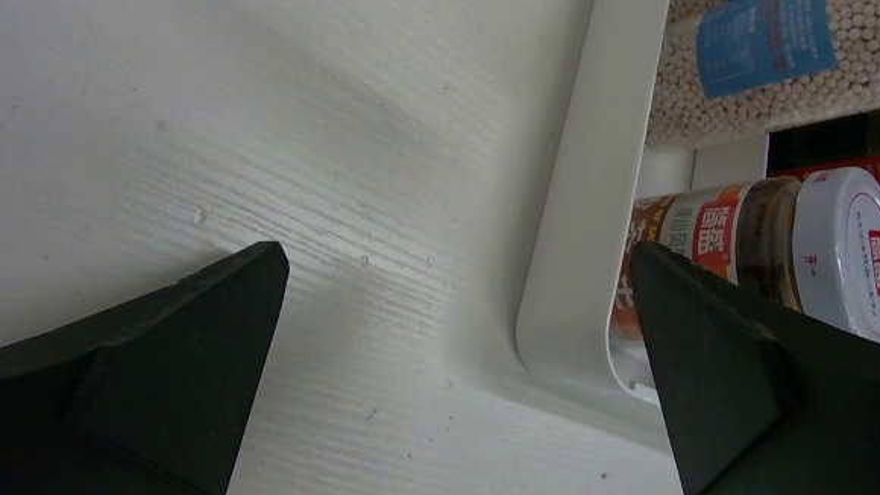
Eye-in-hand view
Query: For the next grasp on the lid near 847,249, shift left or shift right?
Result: right
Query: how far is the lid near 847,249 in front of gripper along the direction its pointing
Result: 0.5 in in the pointing direction.
